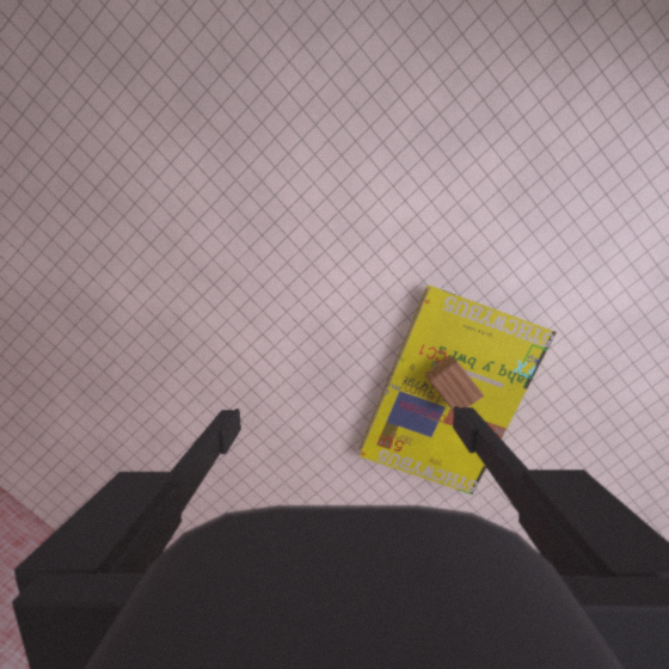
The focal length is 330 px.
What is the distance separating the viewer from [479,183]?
0.964 ft

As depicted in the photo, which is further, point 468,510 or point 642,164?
point 468,510

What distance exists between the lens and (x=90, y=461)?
36.4cm

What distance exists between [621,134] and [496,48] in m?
0.129

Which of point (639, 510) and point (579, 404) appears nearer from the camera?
point (579, 404)

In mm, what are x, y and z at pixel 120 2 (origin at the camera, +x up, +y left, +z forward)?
(271, 175, 272)

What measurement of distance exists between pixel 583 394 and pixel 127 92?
50.7 cm

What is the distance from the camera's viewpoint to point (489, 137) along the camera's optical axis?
286mm

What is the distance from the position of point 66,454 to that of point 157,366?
151 mm

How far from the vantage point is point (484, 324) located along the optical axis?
1.002 ft

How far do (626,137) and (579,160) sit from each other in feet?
0.132

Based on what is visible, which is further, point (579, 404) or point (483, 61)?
point (579, 404)

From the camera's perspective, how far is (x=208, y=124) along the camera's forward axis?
0.289 m

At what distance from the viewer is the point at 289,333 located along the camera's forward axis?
0.327m

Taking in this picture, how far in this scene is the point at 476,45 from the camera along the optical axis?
0.272 m

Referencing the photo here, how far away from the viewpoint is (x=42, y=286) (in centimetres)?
32.4

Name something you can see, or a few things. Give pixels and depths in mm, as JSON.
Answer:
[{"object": "block", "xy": [453, 384], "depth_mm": 297}, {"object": "book", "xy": [419, 411], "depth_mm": 325}]

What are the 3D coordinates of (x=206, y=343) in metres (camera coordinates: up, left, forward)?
(-0.009, 0.128, 0.332)
